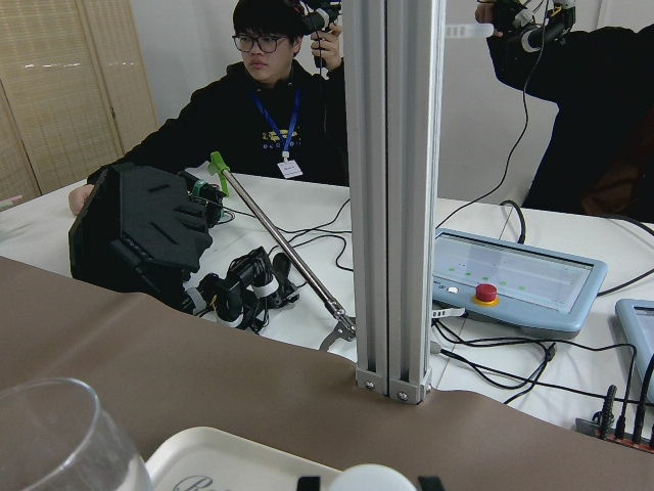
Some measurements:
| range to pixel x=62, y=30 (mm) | 1863 |
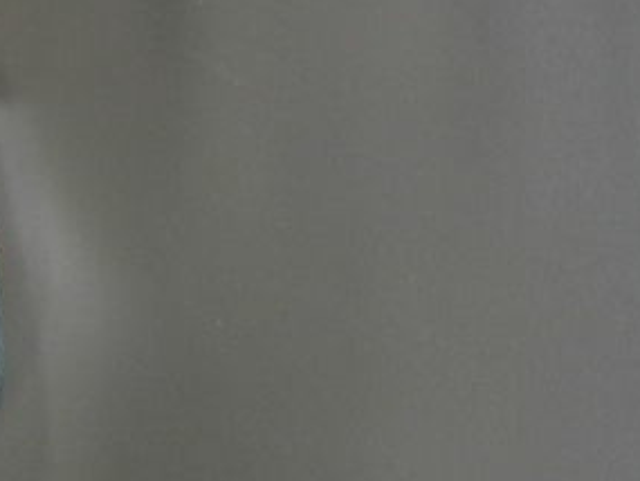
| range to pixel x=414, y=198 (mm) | 337 |
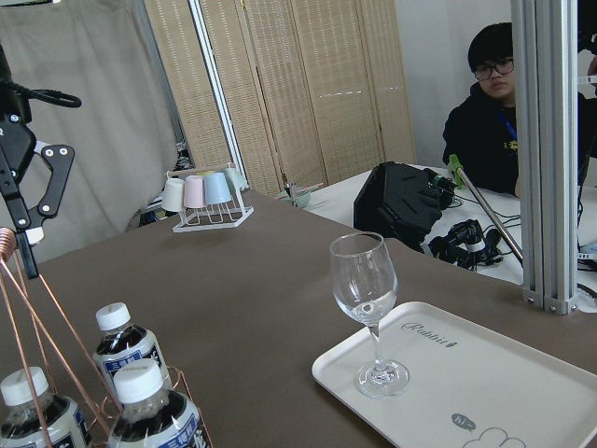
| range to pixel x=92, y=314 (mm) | 933 |
